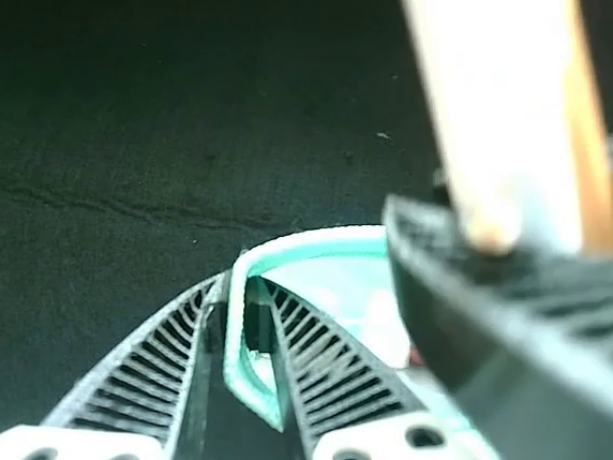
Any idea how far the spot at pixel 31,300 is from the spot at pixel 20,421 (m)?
Approximately 0.084 m
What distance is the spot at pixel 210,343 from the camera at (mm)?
Approximately 121 mm
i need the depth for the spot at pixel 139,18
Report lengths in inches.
Approximately 17.4 in
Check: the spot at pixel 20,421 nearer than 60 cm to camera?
Yes
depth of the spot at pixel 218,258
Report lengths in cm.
Approximately 33.3 cm
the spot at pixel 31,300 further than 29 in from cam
No
